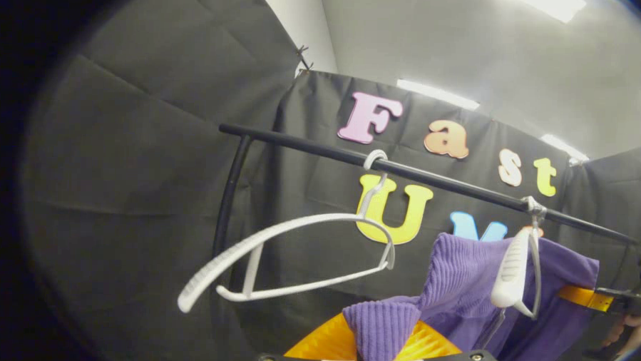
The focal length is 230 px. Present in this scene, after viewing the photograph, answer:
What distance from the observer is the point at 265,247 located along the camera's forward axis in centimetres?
94.2

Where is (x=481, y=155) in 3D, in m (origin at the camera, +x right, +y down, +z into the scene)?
(0.887, -0.173, 1.032)

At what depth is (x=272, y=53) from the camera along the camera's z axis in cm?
100.3

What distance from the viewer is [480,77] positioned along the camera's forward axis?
78.13 inches

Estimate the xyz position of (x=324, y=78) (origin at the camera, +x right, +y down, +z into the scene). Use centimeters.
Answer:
(-0.5, -68.2, 123.3)

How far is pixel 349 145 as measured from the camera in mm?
1096

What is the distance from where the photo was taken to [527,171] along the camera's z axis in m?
0.981

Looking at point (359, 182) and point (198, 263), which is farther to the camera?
point (359, 182)

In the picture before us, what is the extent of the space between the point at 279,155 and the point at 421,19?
206.8cm

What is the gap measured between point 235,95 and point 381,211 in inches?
34.30

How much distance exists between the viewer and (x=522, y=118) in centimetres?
224.5

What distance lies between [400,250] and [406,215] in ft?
0.612

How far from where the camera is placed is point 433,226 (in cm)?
91.5

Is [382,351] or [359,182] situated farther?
[359,182]

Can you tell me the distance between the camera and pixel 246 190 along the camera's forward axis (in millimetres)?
1012

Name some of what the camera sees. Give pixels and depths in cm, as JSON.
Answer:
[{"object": "single black rail", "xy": [437, 179], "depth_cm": 27.9}]

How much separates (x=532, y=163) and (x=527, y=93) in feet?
5.761
